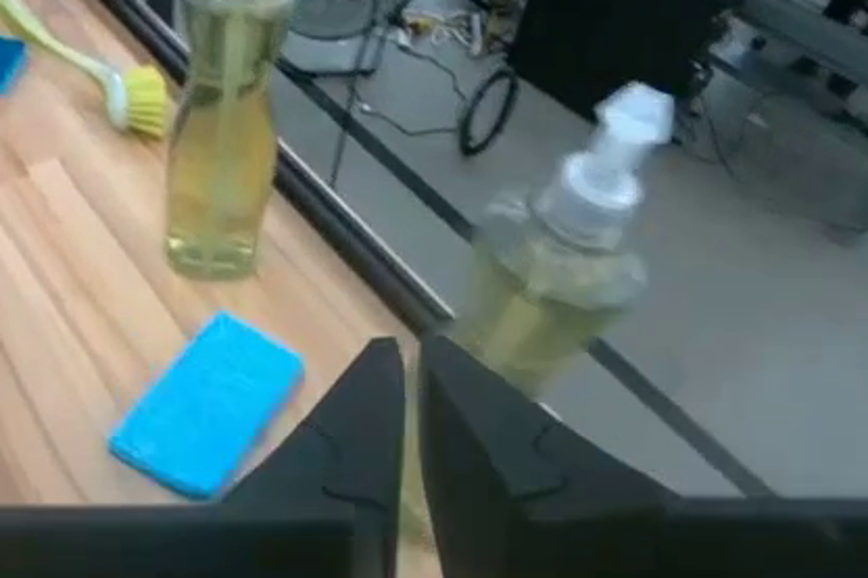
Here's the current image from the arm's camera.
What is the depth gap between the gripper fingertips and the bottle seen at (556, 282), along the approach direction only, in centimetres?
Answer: 11.2 cm
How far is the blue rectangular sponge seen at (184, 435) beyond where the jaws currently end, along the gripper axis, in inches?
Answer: 7.9 in
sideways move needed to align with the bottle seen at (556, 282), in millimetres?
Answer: 59 mm to the right
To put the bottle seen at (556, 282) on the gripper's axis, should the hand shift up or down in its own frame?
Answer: down
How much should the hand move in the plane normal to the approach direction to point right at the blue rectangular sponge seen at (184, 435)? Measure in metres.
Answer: 0.097 m to the left; 0.160 m down
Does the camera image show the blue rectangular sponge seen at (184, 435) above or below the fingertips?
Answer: below
